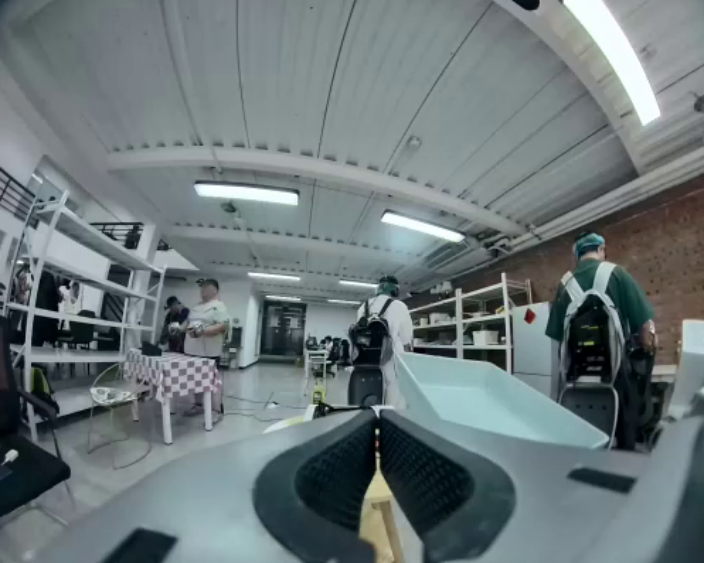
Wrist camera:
Q1. Find the distance between the point at column 397, row 214 and the point at column 276, row 321.
[a] 1.34 meters
[b] 0.73 meters
[c] 2.49 meters
[d] 4.59 meters
A1. d

Q2. What's nearer the camera in this picture, the point at column 330, row 293 or the point at column 347, row 225?
[a] the point at column 330, row 293
[b] the point at column 347, row 225
A2. b

Q3. Any idea how far the point at column 330, row 293 is from the point at column 439, row 242?
[a] 1.18 meters
[b] 3.10 meters
[c] 1.91 meters
A3. b

Q4. From the camera, how far is the point at column 397, row 214?
[a] 1.68 meters
[b] 2.50 meters
A4. b

Q5. How far are the point at column 347, row 225 and the point at column 234, row 389 from each other?
[a] 5.99 meters
[b] 3.58 meters
[c] 2.14 meters
[d] 10.02 meters
A5. b

